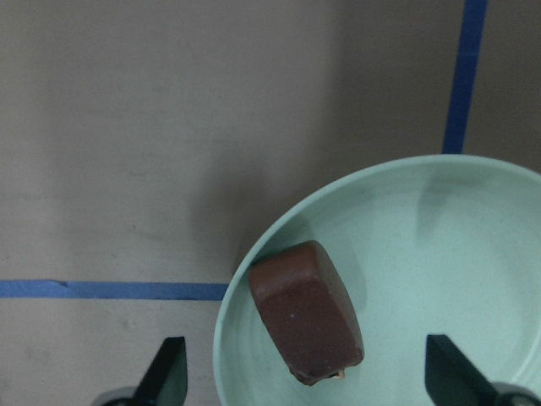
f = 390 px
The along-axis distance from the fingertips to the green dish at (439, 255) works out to 4.0 centimetres.
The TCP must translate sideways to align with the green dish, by 7.2 centimetres to the right.
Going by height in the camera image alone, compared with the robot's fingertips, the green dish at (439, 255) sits higher.
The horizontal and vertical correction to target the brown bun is 0.1 centimetres to the right and 1.4 centimetres up.
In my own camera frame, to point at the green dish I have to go up.
